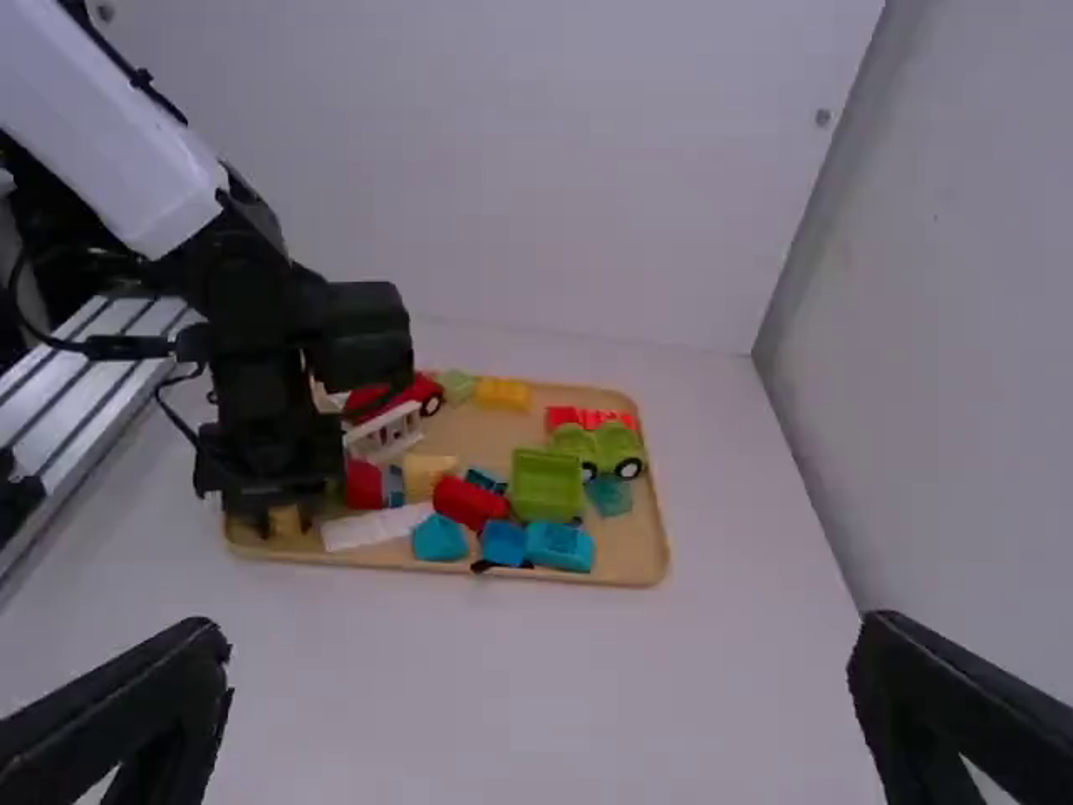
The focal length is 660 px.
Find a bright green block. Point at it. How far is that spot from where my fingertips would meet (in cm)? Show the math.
Where the fingertips would meet: pixel (543, 651), depth ≈ 9.5 cm
Bright green block: pixel (545, 483), depth ≈ 59.7 cm
Forward = object depth - fingertip depth = 59.7 - 9.5 = 50.2 cm
Right of the fingertips ≈ 0.6 cm
Down from the fingertips ≈ 3.2 cm
Total distance = √(forward² + right² + down²) = √(50.2² + 0.6² + 3.2²) = 50.3 cm
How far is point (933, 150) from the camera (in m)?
0.58
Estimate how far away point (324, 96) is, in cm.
69.0
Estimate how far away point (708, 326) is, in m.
0.86
